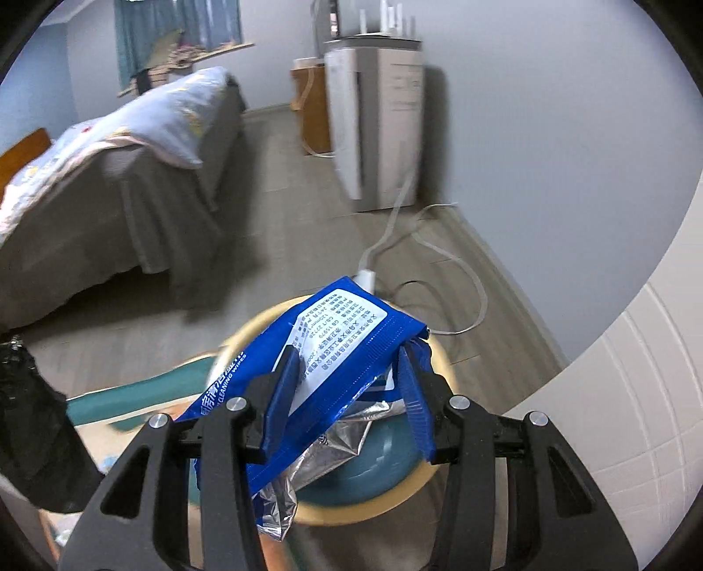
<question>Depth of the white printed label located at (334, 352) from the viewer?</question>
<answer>about 11.1 centimetres</answer>
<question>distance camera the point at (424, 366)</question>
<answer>about 9.6 centimetres</answer>
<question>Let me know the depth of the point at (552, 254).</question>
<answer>about 43.0 centimetres</answer>
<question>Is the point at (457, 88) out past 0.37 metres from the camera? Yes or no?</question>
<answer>yes</answer>
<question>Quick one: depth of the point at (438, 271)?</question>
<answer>about 72.1 centimetres</answer>
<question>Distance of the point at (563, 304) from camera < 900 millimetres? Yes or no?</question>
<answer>yes</answer>
